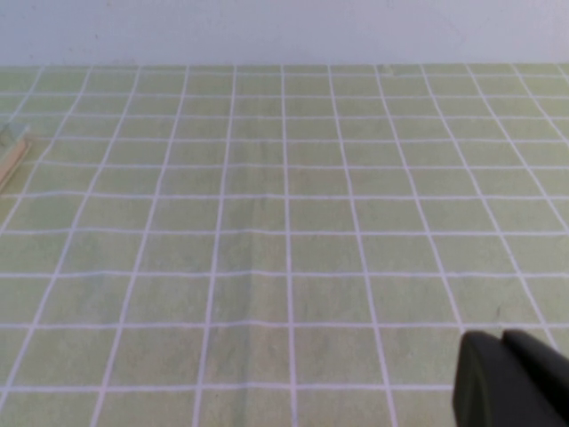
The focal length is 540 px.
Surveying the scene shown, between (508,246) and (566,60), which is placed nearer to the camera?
(508,246)

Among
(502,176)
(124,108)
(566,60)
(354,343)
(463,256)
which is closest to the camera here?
(354,343)

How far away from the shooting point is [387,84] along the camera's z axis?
1.727 ft

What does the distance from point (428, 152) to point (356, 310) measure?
0.603 feet

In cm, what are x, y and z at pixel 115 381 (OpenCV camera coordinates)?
(-8.4, 7.9, 27.3)

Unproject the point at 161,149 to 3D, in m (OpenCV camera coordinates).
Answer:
(-0.097, -0.061, 0.435)

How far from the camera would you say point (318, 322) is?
304mm

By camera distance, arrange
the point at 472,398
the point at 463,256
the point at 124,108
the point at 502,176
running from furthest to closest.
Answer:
the point at 124,108 > the point at 502,176 > the point at 463,256 > the point at 472,398

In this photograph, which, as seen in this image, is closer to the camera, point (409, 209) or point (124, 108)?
point (409, 209)

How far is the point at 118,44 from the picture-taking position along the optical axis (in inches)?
21.01

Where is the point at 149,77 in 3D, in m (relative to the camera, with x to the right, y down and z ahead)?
(-0.128, -0.143, 0.526)

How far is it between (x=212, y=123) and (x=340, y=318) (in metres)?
0.234

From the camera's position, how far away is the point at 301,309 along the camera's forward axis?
31.1cm

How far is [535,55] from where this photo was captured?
574 millimetres

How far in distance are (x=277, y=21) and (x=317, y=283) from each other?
0.309 meters

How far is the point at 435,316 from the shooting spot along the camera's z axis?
30.9 centimetres

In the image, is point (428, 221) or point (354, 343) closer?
point (354, 343)

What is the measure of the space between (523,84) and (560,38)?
8.1cm

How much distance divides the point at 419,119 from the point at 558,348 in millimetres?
244

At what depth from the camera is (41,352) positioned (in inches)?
11.24

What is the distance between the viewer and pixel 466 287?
0.327m

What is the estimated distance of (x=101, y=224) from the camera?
364 mm

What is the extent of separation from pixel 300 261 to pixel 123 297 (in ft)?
0.359
